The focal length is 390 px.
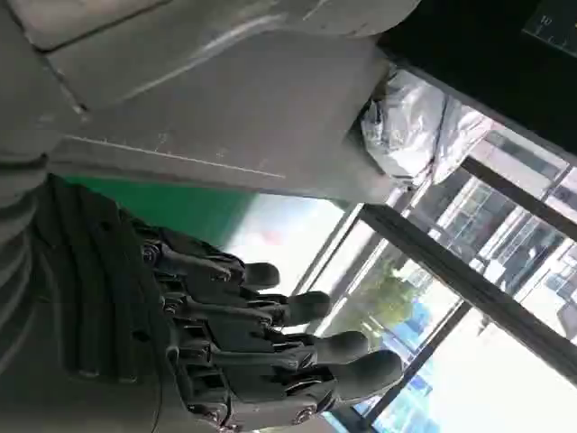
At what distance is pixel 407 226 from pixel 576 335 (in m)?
1.14

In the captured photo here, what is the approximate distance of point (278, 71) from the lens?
0.787ft

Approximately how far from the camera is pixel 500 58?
0.892 ft

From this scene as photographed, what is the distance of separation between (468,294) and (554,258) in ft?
1.74

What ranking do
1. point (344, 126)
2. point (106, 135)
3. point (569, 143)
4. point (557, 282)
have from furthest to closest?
point (557, 282), point (344, 126), point (569, 143), point (106, 135)

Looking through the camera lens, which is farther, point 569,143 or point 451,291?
point 451,291

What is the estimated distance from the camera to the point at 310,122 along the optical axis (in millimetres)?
310

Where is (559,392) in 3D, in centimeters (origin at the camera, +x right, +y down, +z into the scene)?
(155.6, 101.4, 212.4)

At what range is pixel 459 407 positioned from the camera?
93.40 inches

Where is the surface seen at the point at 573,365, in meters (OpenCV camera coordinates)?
(1.618, 0.847, 2.093)

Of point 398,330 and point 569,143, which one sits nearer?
point 569,143

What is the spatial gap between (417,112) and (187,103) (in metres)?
0.28

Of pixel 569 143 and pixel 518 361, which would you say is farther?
pixel 518 361

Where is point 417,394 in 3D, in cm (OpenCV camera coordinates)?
(84.9, 116.8, 249.2)

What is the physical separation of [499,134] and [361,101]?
2440mm

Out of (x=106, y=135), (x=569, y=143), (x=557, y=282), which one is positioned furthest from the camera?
(x=557, y=282)

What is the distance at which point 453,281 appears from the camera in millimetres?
2415

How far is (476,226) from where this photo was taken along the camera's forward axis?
240.9 centimetres

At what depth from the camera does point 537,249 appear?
2.24 metres

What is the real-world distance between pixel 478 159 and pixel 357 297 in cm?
122.6

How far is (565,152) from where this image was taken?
255mm

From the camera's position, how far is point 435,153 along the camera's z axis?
505 millimetres

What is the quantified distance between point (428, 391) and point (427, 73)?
2.62 meters
